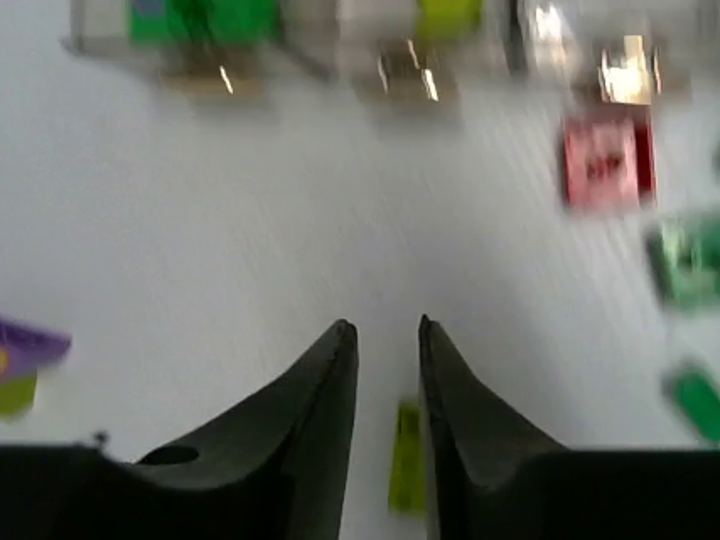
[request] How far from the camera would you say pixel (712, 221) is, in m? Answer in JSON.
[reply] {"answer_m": 0.240}
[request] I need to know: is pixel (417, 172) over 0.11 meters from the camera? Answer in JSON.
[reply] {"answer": true}
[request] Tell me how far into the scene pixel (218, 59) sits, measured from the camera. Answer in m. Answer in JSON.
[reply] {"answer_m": 0.263}
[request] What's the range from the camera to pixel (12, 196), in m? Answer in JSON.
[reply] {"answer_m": 0.328}
